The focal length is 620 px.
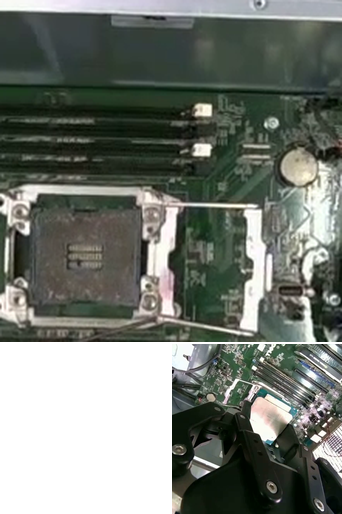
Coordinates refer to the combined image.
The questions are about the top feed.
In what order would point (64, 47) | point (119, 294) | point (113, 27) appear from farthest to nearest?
point (119, 294)
point (64, 47)
point (113, 27)

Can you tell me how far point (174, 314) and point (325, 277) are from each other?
86 mm

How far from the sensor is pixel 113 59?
279 millimetres

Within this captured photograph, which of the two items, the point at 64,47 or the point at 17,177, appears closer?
the point at 64,47

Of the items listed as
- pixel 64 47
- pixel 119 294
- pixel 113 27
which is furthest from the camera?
pixel 119 294

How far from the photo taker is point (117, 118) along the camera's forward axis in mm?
332

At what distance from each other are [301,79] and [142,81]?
0.263 feet

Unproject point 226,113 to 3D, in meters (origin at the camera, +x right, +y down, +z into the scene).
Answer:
(0.030, -0.031, 0.340)

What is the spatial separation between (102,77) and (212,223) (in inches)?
3.82

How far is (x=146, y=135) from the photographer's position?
1.087ft

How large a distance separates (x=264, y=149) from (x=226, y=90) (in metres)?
0.04

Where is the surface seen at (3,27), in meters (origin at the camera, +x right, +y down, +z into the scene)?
(-0.056, -0.048, 0.206)

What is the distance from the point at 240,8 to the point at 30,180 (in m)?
0.18

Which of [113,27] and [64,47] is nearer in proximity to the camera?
[113,27]

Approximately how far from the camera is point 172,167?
0.33 meters

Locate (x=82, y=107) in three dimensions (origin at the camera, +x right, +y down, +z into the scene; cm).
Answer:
(-4.8, -3.4, 33.0)

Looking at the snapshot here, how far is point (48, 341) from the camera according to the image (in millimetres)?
320

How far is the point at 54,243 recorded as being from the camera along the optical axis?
323 millimetres

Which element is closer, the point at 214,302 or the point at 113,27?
the point at 113,27

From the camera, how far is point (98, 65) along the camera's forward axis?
0.948ft

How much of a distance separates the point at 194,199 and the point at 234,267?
43 mm

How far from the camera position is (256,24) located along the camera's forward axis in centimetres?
19.9

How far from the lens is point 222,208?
0.33 m
